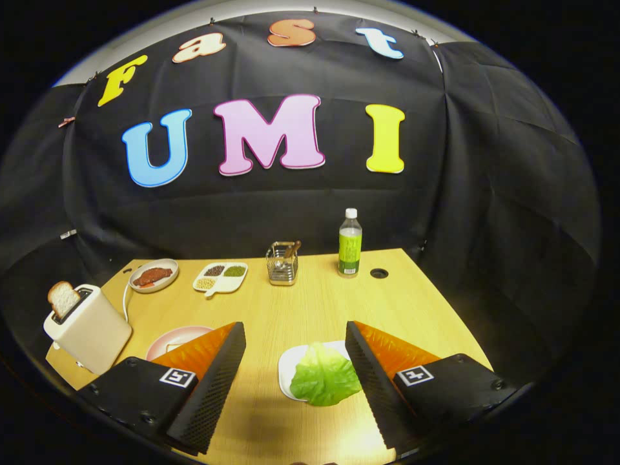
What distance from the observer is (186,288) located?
1.868 feet

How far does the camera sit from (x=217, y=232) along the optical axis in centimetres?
77.5

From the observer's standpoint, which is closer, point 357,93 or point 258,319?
point 258,319

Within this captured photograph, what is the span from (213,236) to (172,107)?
0.638 meters

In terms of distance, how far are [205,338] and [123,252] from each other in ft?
3.603

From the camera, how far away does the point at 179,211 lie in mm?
722

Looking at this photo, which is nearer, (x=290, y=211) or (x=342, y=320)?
(x=342, y=320)

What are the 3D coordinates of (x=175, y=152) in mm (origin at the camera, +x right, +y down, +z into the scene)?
(-492, -353, 622)

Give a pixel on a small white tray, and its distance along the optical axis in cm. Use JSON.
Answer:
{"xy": [285, 373], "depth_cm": 29.2}

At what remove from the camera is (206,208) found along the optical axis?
731mm

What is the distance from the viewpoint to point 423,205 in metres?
0.832

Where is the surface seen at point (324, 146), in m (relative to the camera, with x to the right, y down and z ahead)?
(0.054, -0.343, 0.685)

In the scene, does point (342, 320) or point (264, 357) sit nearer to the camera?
point (264, 357)

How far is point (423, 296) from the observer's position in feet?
1.565

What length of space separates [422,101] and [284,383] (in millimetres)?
1107

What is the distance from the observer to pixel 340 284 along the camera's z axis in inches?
22.60

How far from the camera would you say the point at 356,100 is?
61.5cm

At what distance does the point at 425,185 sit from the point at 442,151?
201 mm
